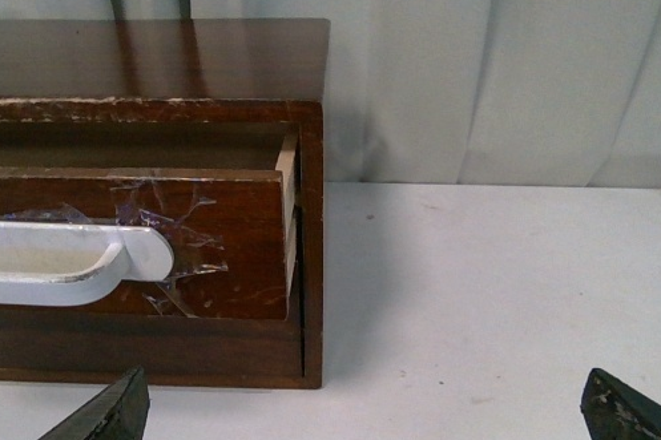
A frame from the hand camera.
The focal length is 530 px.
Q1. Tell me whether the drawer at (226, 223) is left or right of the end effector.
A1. left

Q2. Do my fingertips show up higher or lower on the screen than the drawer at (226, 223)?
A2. lower

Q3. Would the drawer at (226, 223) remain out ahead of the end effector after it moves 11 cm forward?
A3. yep

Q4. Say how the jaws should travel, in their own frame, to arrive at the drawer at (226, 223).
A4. 4.8 cm to the left / 3.6 cm down / 14.2 cm forward

